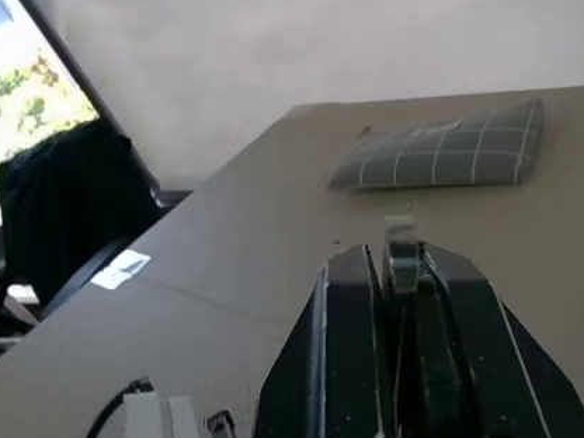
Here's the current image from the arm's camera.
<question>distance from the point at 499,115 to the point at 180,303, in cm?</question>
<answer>approximately 37 centimeters</answer>
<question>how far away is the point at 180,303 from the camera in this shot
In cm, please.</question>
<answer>approximately 59 centimeters</answer>
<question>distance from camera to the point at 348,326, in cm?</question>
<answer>approximately 7 centimeters</answer>
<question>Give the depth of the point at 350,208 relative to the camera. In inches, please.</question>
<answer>approximately 23 inches</answer>
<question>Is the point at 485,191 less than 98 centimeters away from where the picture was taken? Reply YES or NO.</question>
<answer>YES</answer>
